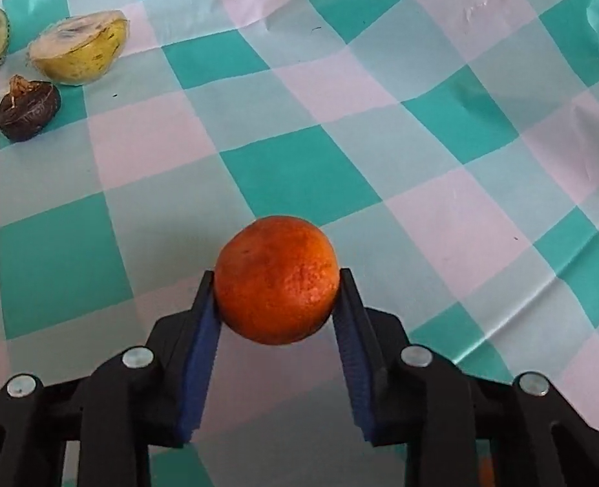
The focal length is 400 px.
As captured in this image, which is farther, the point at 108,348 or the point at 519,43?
the point at 519,43

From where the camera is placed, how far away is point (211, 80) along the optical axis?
21.5 centimetres

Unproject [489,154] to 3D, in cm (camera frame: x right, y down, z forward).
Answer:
(11.0, -4.8, 20.8)

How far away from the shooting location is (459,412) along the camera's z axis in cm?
6.6

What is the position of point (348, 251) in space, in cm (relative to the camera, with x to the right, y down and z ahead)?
(2.0, 0.4, 16.3)

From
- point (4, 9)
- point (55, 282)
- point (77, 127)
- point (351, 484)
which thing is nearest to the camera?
point (351, 484)

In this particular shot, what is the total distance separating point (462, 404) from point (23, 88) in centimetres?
23.0

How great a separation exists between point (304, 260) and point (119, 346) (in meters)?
0.077

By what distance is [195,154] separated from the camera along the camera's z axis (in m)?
0.182

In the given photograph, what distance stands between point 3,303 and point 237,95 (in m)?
0.162

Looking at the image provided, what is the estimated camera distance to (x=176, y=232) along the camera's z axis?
158 mm

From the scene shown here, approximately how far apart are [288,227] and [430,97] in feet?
0.550

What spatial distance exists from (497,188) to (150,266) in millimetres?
174

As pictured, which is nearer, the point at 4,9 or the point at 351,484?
the point at 351,484

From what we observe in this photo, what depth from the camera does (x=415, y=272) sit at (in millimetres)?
161

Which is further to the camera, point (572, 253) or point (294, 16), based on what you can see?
point (294, 16)

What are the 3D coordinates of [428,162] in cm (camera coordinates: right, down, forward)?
(6.8, -4.1, 19.8)

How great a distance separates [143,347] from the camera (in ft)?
0.275

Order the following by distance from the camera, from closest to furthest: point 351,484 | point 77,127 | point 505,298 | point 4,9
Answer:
point 351,484 < point 505,298 < point 77,127 < point 4,9

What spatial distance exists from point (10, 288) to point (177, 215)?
0.262 ft

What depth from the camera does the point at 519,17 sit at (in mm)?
179

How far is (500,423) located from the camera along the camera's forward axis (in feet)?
0.234

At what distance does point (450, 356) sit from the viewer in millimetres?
141
